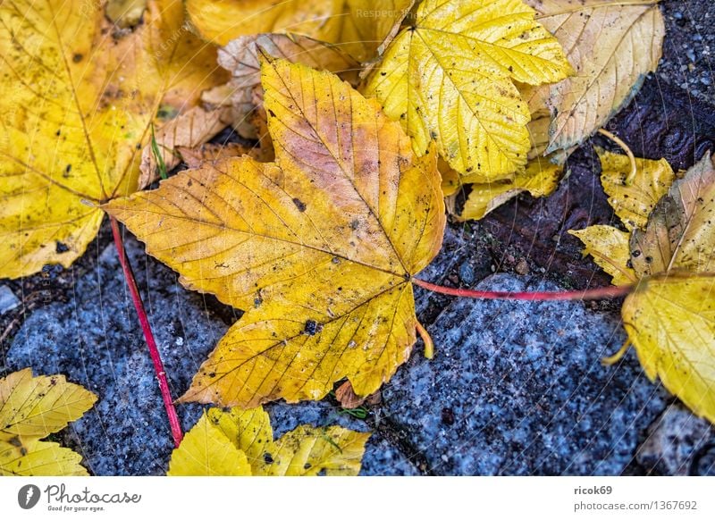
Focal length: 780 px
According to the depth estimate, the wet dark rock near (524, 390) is 0.26 metres from the camera.
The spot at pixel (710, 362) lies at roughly 0.24 metres from the camera.
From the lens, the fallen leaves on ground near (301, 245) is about 0.26 metres away.
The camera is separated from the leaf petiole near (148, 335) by 0.28 metres.
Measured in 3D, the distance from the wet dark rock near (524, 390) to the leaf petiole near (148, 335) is 0.13 metres.
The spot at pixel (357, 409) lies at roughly 0.27 metres from the camera.
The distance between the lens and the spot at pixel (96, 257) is 0.30 metres.
